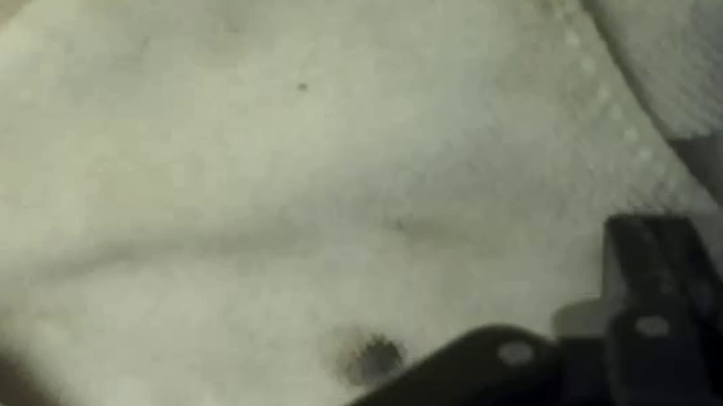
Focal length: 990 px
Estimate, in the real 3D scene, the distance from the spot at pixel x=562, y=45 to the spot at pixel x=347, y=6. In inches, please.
1.5 in.
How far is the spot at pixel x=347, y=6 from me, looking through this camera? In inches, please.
6.6 in.
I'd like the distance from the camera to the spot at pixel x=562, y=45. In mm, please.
160 mm.
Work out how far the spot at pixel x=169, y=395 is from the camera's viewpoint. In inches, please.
8.9 in.
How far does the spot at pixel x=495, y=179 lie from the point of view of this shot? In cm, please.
17.7 cm.
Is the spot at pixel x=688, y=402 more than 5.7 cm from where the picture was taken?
Yes.
